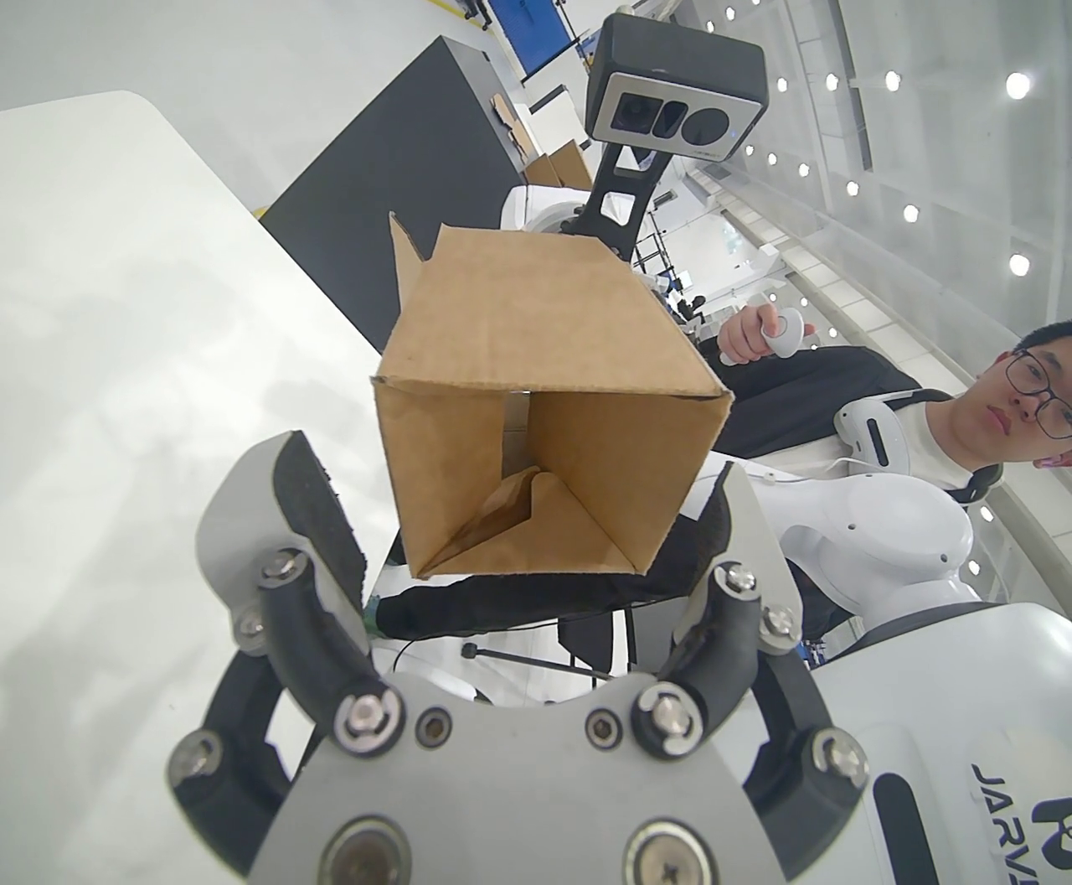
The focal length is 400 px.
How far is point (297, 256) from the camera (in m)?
1.04
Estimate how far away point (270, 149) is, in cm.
142.0
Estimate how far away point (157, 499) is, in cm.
34.2
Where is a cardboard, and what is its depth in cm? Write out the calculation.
Location: (590, 385)
Edge pixels: (375, 395), (720, 427)
Size in pixels = √((720 − 375)² + (427 − 395)²) = 346 px
Actual size ≈ 7.8 cm
Depth = focal length × actual size / size in pixels = 400 × 7.8 / 346 = 9.0 cm
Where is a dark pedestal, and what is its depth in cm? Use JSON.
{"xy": [430, 155], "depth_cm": 85.4}
